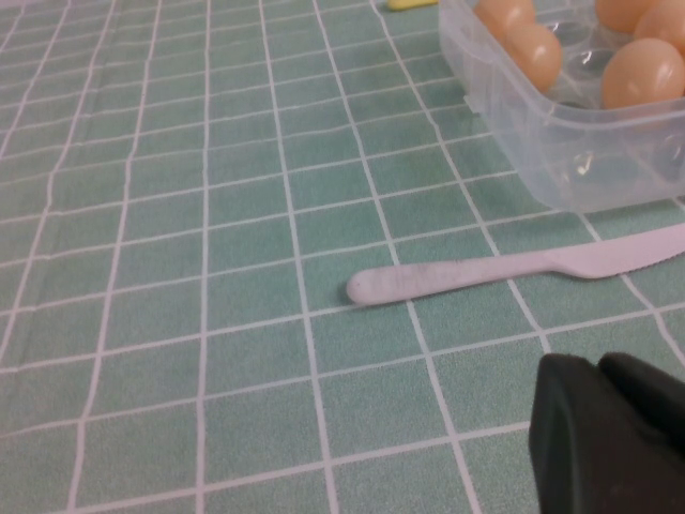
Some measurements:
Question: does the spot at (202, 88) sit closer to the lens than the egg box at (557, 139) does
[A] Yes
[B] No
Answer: [B] No

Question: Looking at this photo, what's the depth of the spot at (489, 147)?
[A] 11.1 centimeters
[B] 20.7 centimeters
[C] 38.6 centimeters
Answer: [C] 38.6 centimeters

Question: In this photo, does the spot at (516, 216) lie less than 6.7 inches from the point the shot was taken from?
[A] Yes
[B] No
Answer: [B] No

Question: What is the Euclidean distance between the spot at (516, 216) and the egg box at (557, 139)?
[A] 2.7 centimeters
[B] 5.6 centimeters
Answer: [B] 5.6 centimeters

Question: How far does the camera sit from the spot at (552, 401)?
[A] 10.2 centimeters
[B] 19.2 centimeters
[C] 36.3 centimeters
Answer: [A] 10.2 centimeters

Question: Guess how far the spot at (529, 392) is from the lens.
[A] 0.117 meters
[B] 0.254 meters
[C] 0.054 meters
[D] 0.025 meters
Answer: [B] 0.254 meters

